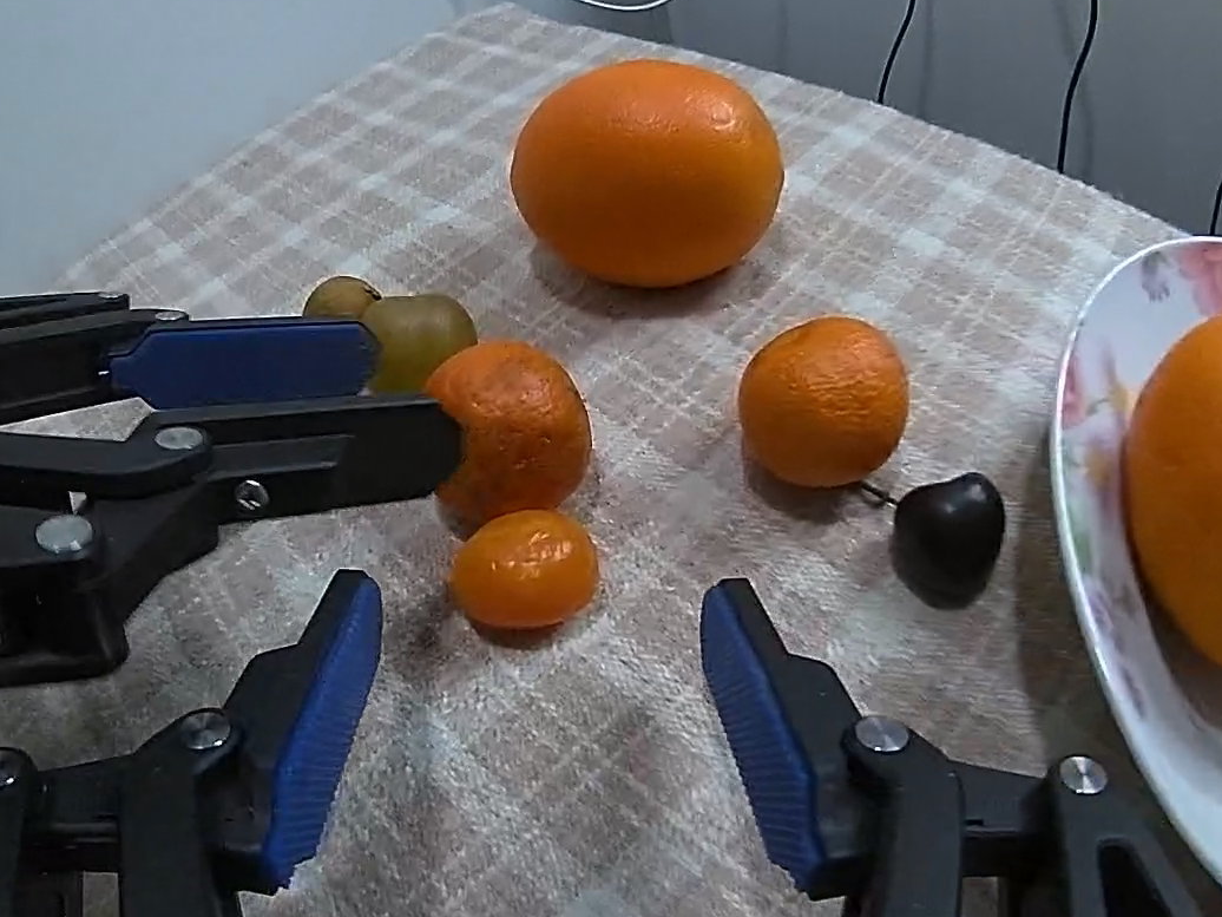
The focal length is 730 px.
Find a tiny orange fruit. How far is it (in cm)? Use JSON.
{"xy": [525, 569], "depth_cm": 13.4}
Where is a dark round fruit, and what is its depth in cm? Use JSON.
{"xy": [951, 526], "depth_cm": 12.3}
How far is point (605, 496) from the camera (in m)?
0.166
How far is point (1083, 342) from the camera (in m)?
0.122
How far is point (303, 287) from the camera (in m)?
0.244
